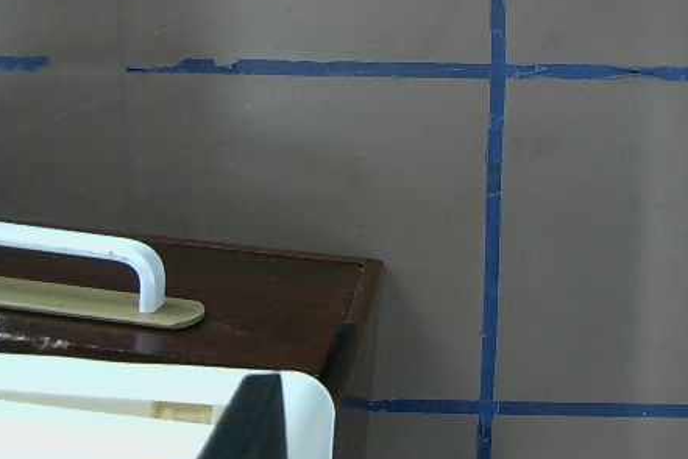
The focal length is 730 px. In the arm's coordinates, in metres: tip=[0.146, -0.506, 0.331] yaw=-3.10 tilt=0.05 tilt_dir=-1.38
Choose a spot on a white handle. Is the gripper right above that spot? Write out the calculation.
White handle: at (134, 253)
Where the gripper would land: (468, 179)
Error right in the picture ≈ -0.155 m
Error up in the picture ≈ -0.009 m
Picture right, in the arm's axes = (cos(yaw), sin(yaw)) = (cos(-3.10), sin(-3.10)) = (-0.999, -0.042)
Picture up, in the arm's axes = (-sin(yaw), cos(yaw)) = (0.042, -0.999)
Move = error right · picture right + error up · picture up = -0.155 · (-0.999, -0.042) + (-0.009) · (0.042, -0.999) = (0.154, 0.016) m
New position = tip + move = (0.146, -0.506) + (0.154, 0.016) = (0.300, -0.490) m
Distance to move = √(0.154² + 0.016²) = 0.155 m
Lined up (within 0.02 m)? 0.155 ≥ 0.02, so no
